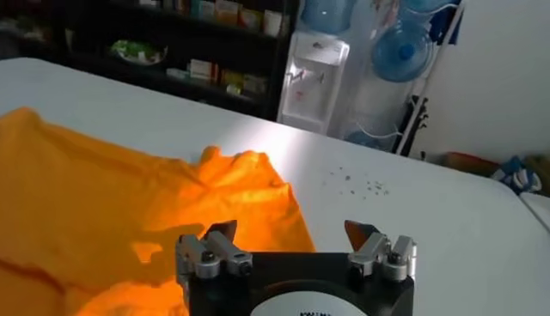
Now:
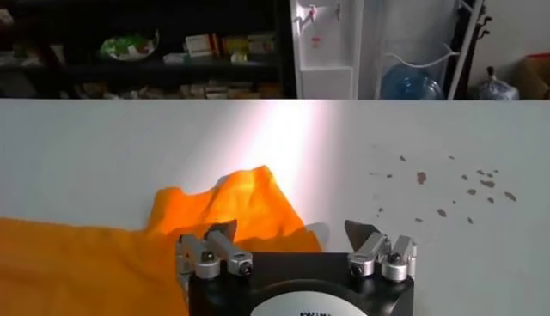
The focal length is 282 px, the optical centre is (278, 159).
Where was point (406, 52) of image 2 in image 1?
[366, 123]
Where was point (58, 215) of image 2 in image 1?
[136, 147]
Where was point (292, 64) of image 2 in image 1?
[277, 107]
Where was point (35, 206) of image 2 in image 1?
[119, 139]
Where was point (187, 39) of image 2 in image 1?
[193, 61]
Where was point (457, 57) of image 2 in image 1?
[401, 137]
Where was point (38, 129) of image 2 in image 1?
[104, 95]
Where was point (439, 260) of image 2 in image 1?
[345, 207]
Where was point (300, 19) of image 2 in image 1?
[292, 74]
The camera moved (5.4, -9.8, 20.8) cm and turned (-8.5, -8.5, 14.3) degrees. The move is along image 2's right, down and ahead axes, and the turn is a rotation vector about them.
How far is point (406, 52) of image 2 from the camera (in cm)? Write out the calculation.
Same point in image 1: (366, 123)
Lens distortion: small
With the camera's turn undone = (366, 123) rotated by (8.5, 8.5, -14.3) degrees = (400, 48)
Disparity in x = 400 - 406 = -6 px, too small to triangulate
Estimated depth ~ 149.5 cm
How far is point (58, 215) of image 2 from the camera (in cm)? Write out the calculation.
Same point in image 1: (136, 147)
Lens distortion: small
With the camera's turn undone = (136, 147) rotated by (8.5, 8.5, -14.3) degrees = (180, 136)
Disparity in x = 180 - 58 = 122 px
Pixels from centre = 180 - 278 = -98 px
Depth = (focal length * move right - pixels from centre * move ahead) / disparity = (282 * 5.4 - (-98) * 20.8) / 122 = (1522.8 - (-2038.4)) / 122 = 3561.2 / 122 = 29.2 cm
